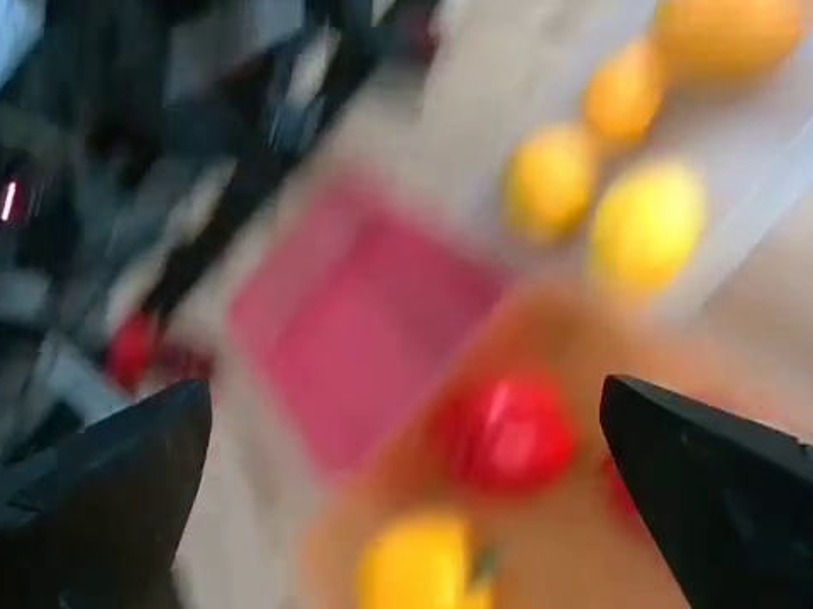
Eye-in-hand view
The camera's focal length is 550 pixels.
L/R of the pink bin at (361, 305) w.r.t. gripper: Left
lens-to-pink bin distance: 53.6 cm
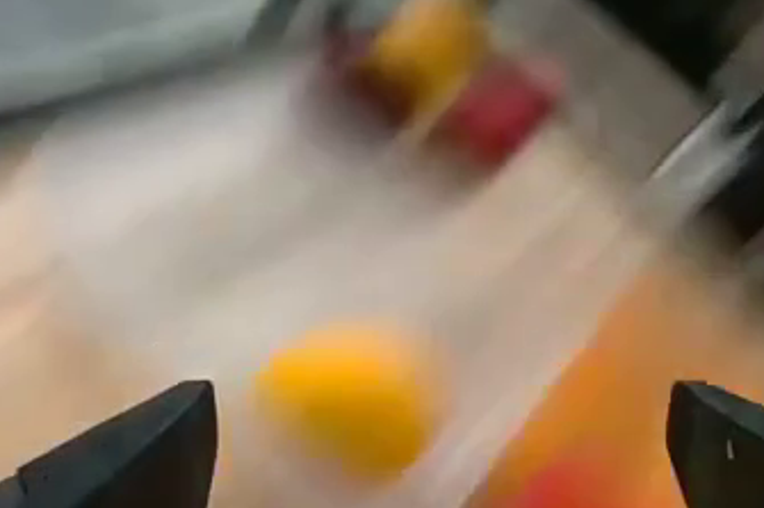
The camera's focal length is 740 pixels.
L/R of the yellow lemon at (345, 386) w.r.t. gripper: Left
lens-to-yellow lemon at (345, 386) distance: 32.8 cm
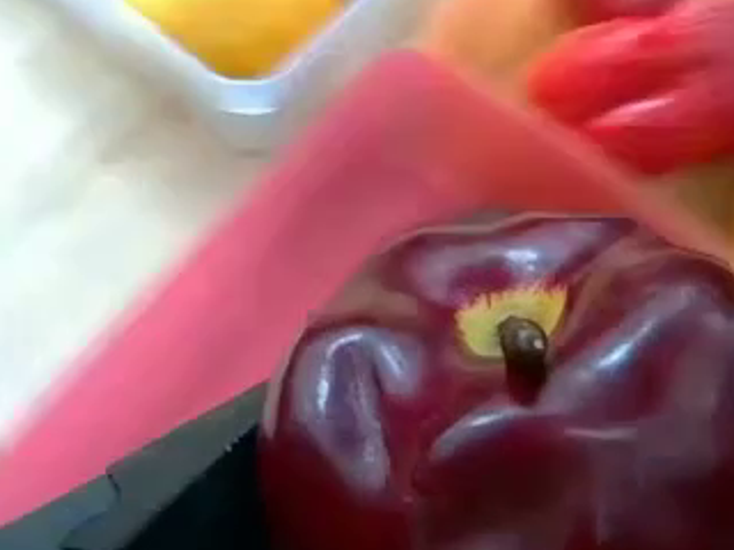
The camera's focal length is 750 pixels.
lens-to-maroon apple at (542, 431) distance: 7.0 cm
